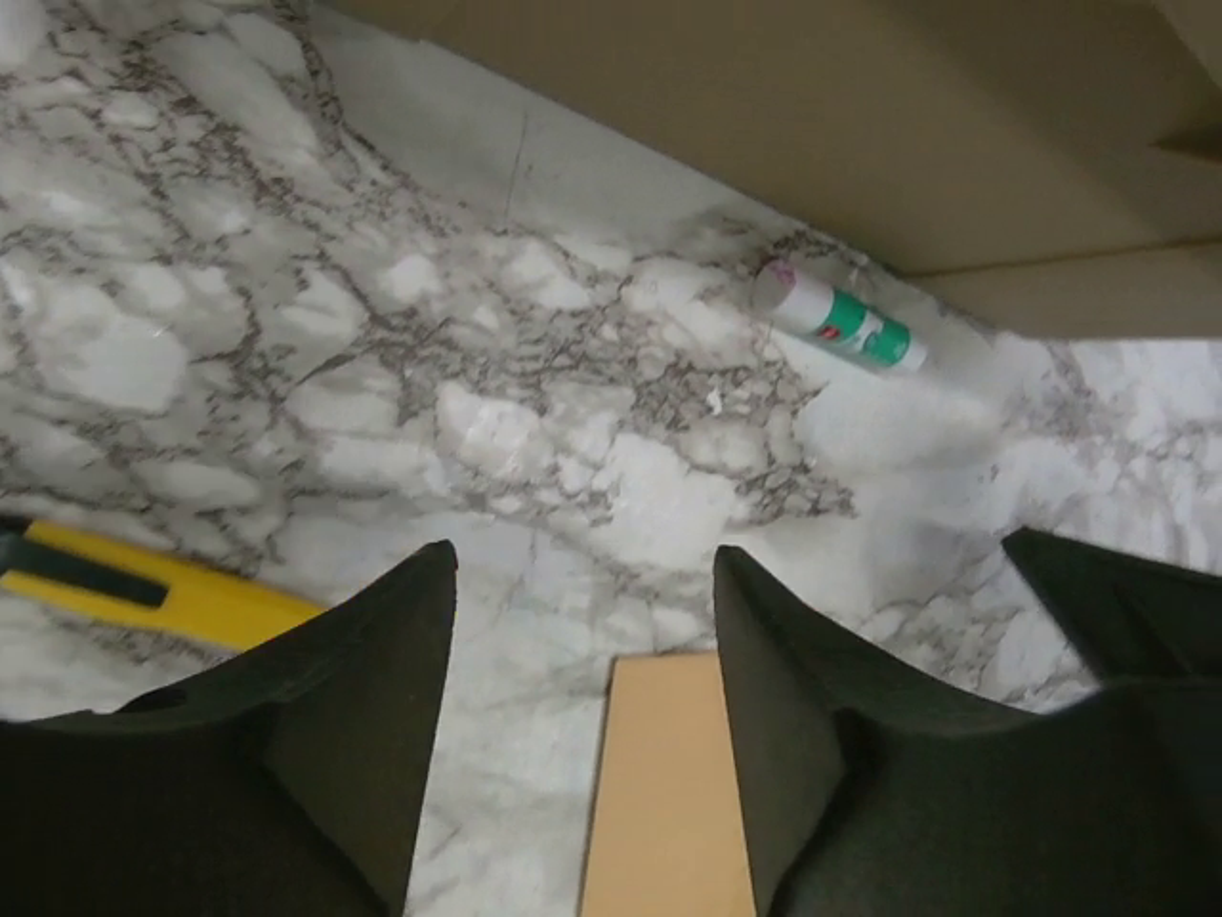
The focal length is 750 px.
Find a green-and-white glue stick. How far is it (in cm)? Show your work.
Position in the image: (795, 300)
Opposite edges: (826, 346), (852, 297)
Apparent size = sqrt((852 - 826)^2 + (346 - 297)^2) = 55 px
True size: about 1.9 cm
Distance = focal length * true size / apparent size = 750 * 1.9 / 55 = 25.9 cm
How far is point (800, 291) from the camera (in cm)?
25.4
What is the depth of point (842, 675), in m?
0.08
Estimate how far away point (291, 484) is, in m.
0.19
